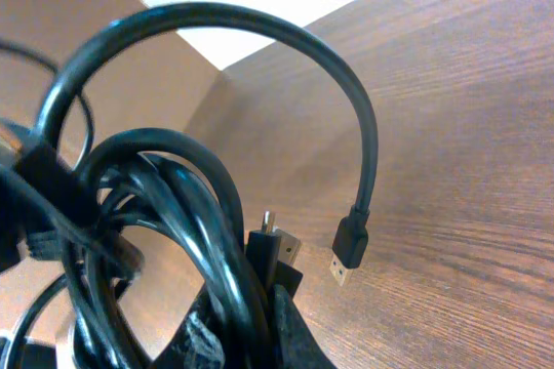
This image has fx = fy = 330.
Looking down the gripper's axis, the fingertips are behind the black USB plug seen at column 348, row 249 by 5.7cm.
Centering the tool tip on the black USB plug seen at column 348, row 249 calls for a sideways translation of 4.4cm to the right.
